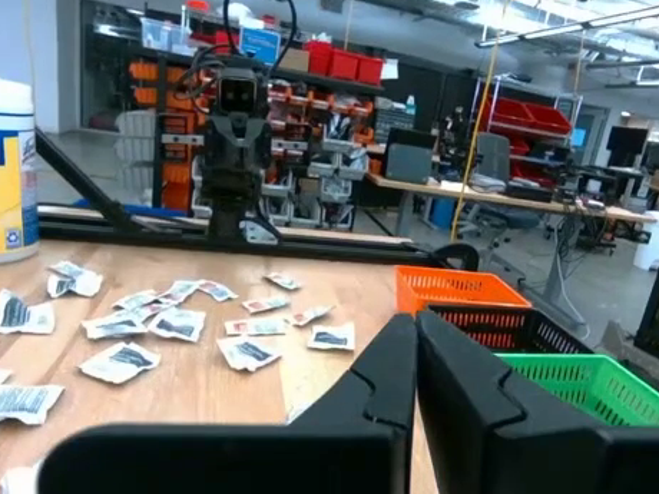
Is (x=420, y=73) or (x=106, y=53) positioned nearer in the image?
(x=420, y=73)

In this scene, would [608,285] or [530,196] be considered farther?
[608,285]

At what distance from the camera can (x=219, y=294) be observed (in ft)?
1.937

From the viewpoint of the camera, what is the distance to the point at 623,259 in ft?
13.958

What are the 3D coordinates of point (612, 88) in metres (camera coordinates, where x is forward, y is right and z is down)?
(4.961, 3.178, -1.790)

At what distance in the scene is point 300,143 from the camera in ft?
7.378

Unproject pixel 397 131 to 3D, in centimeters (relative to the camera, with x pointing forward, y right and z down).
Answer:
(234.6, 34.9, -58.9)

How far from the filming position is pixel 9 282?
0.547m

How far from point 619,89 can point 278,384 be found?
5.938m

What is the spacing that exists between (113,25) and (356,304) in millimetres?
5761

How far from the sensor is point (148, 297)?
552mm

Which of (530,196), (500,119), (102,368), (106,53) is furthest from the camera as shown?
(106,53)

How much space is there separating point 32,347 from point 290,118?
197.3cm

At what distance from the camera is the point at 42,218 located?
740 mm

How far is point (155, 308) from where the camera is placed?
20.78 inches

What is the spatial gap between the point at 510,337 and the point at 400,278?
152 mm

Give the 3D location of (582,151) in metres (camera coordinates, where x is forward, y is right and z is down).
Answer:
(4.928, 2.802, -1.065)

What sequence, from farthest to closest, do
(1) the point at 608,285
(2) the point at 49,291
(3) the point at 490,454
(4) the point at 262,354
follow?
(1) the point at 608,285 > (2) the point at 49,291 > (4) the point at 262,354 > (3) the point at 490,454

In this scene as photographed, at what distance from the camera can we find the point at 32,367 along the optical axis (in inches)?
15.80

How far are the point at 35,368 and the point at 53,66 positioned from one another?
591.5 cm

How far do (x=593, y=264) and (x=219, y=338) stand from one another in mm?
4308

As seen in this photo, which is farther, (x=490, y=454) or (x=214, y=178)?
(x=214, y=178)

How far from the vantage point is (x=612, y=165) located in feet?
13.839
